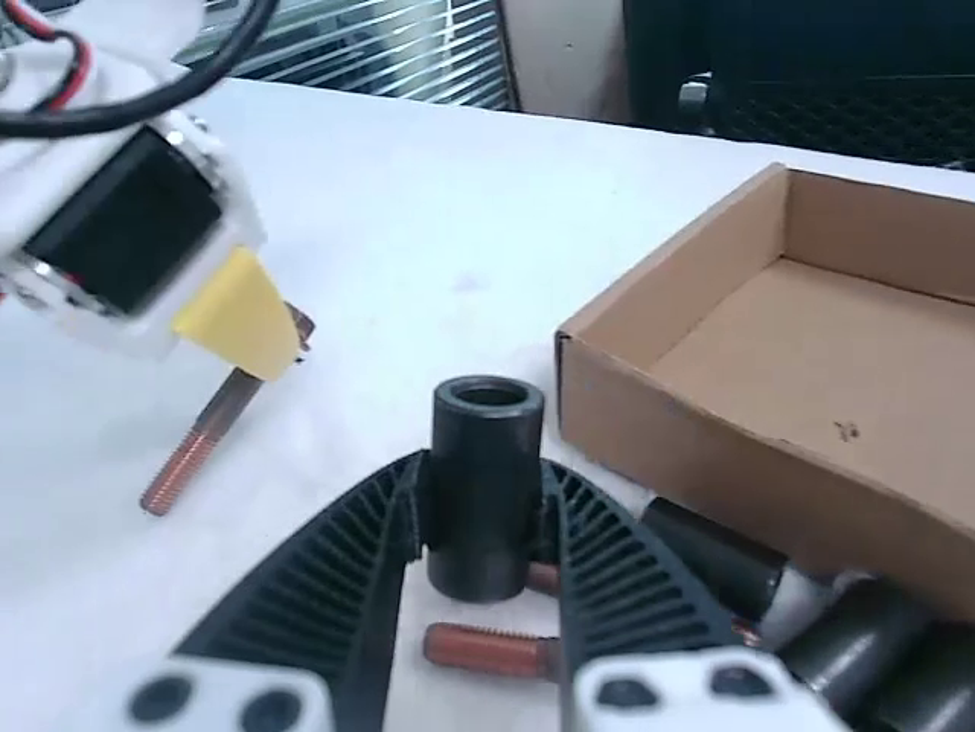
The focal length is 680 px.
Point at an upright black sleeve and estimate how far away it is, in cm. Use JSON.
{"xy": [488, 420], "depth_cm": 11.3}
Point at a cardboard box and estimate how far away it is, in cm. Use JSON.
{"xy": [718, 443], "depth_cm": 17.7}
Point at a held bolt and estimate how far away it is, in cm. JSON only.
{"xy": [200, 443], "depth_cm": 22.6}
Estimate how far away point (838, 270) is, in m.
0.294
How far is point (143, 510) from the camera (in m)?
0.225
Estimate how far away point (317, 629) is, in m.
0.086
